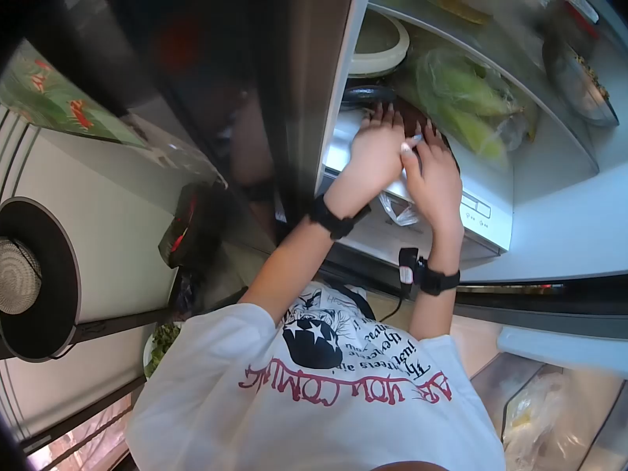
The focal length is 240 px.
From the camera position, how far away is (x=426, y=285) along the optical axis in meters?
0.322

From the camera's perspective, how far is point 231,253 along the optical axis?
1.242 m

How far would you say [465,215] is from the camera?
329 mm

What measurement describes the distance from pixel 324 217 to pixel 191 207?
0.771 m

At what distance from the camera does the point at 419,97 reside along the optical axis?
0.993ft

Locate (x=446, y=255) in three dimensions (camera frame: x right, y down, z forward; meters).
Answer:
(0.179, 0.026, 0.293)

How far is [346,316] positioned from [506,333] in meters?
0.272

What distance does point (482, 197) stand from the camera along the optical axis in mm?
338

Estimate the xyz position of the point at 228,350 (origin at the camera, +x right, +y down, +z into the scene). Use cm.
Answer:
(-8.8, 11.4, 21.2)

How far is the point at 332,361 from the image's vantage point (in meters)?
0.256

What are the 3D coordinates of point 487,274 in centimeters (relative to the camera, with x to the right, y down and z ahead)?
(35.3, 7.7, 39.8)

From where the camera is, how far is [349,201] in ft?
0.937

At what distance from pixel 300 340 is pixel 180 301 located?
1078 mm

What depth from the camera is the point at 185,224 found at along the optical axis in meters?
0.888

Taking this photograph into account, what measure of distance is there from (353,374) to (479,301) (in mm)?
288

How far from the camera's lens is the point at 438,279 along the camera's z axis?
299 millimetres

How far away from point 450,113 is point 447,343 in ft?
1.170
